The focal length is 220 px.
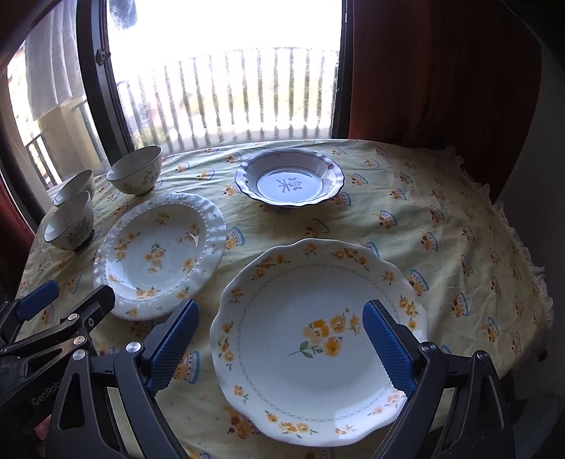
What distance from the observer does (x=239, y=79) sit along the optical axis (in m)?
0.515

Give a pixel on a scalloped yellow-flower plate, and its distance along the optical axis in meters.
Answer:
(318,339), 0.204 meters

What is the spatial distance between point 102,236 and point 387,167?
59.4 centimetres

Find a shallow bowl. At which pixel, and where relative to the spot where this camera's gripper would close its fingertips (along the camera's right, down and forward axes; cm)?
[290,182], offset (1.5, -14.0, 23.7)

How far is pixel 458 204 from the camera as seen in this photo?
1.135 feet

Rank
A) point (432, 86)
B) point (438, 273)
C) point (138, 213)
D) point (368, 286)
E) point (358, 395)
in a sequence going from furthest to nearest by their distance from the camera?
point (432, 86) → point (138, 213) → point (438, 273) → point (368, 286) → point (358, 395)

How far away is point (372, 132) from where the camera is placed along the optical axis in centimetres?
49.8

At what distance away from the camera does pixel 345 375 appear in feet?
0.583

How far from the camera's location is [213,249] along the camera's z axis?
24.2 cm

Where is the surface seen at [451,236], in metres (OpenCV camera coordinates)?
(0.294, -0.010, 0.291)

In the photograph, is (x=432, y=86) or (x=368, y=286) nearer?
(x=368, y=286)

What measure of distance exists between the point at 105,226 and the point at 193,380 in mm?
334

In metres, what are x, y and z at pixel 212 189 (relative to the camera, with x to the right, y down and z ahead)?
(-0.121, -0.093, 0.367)

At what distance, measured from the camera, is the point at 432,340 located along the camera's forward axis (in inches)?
7.50

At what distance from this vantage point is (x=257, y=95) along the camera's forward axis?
1.837 feet

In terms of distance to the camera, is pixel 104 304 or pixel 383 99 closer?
pixel 104 304

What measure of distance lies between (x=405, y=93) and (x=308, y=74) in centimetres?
30.2

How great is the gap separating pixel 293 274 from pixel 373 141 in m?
0.447

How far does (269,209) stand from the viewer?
33.1cm
